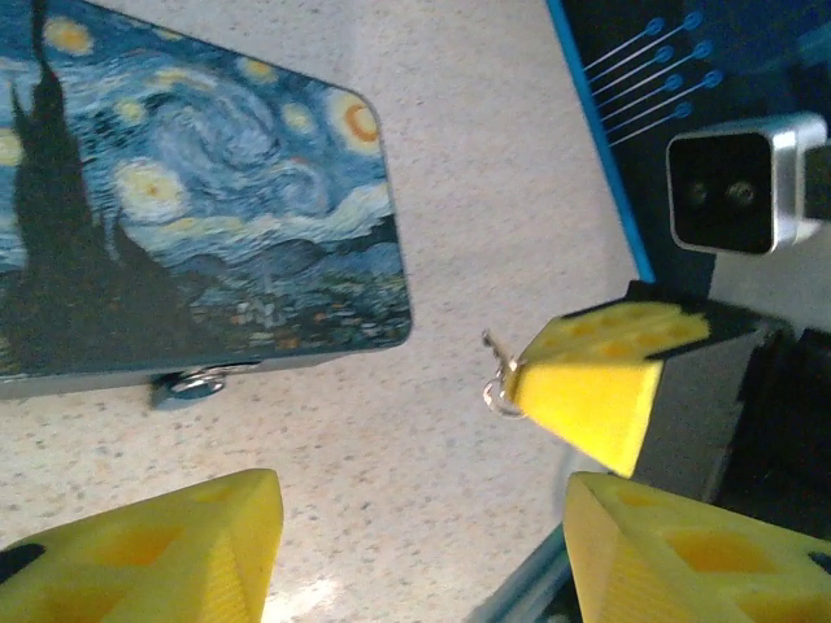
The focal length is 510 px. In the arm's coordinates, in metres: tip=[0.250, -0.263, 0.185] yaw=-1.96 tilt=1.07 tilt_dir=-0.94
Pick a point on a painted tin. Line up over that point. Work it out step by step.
Painted tin: at (208, 194)
Going straight down, the gripper lands at: (140, 498)
Gap right in the picture ≈ -0.018 m (measured in the arm's xy plane; from this camera angle, the point appears right of the landing spot)
Gap up in the picture ≈ 0.105 m
Picture right, in the arm's axes = (cos(yaw), sin(yaw)) = (cos(-1.96), sin(-1.96)) = (-0.379, -0.925)
Picture up, in the arm's axes = (-sin(yaw), cos(yaw)) = (0.925, -0.379)
Move = gap right × picture right + gap up × picture up = -0.018 × (-0.379, -0.925) + 0.105 × (0.925, -0.379) = (0.104, -0.023) m
New position = tip + move = (0.250, -0.263) + (0.104, -0.023) = (0.354, -0.286) m
Length of the move = √(0.104² + (-0.023)²) = 0.107 m
Already lined up (within 0.02 m)? 0.107 ≥ 0.02, so no
